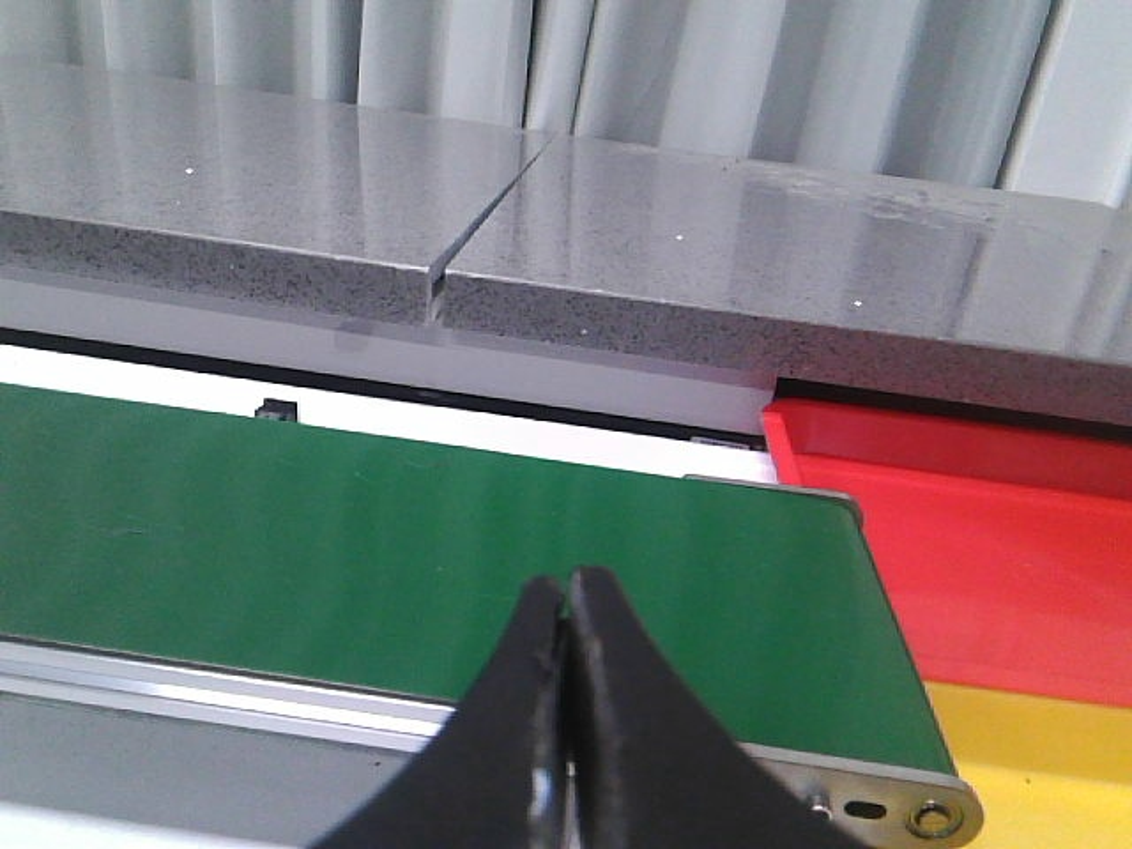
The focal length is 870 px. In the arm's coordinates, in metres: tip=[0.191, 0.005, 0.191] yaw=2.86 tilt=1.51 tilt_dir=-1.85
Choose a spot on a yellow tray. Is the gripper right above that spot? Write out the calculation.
Yellow tray: pixel (1047, 761)
Going straight down, the gripper lands: below the image
Error right in the image ≈ 0.202 m
Error up in the image ≈ 0.167 m
Image right, in the arm's axes = (cos(yaw), sin(yaw)) = (cos(2.86), sin(2.86)) = (-0.961, 0.278)
Image up, in the arm's axes = (-sin(yaw), cos(yaw)) = (-0.278, -0.961)
Move = error right * image right + error up * image up = 0.202 * (-0.961, 0.278) + 0.167 * (-0.278, -0.961) = (-0.241, -0.104) m
Target = tip + move = (0.191, 0.005) + (-0.241, -0.104) = (-0.050, -0.099) m
Distance to move = sqrt((-0.241)^2 + (-0.104)^2) = 0.262 m
Lined up (within 0.02 m)? 0.262 >= 0.02, so no
